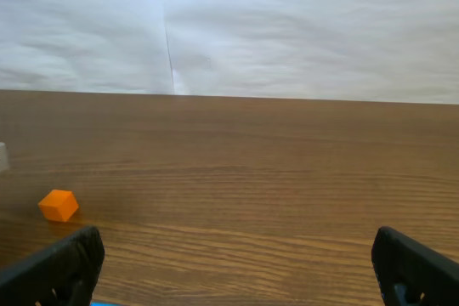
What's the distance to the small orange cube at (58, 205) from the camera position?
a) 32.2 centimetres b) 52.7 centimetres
a
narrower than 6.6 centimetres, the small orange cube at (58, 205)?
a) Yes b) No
a
